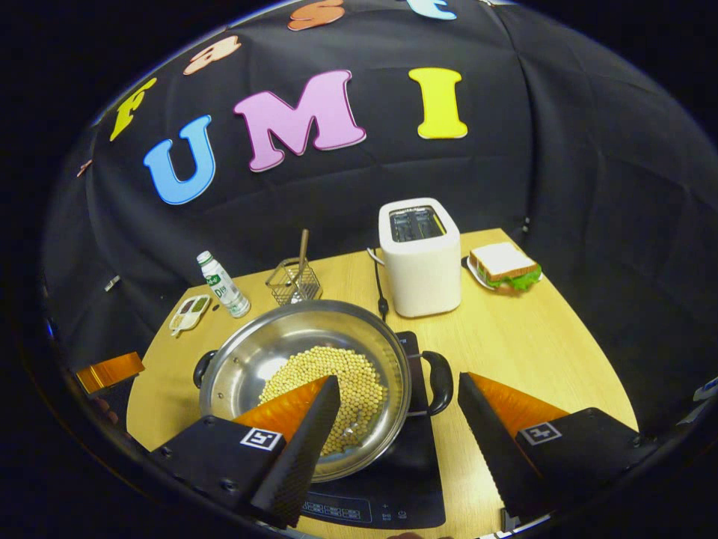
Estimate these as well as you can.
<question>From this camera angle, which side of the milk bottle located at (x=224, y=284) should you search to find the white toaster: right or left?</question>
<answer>right</answer>
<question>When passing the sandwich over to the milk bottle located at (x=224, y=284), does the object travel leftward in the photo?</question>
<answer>yes</answer>
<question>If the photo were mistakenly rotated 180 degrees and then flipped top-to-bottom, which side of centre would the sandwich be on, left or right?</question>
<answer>left</answer>
